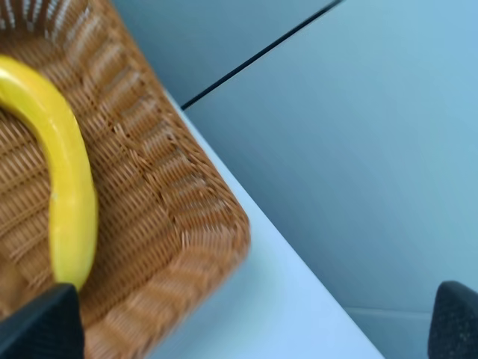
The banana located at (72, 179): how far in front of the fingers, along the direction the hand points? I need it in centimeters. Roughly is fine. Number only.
23
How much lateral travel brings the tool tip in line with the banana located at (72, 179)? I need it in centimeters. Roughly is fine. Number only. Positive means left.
13
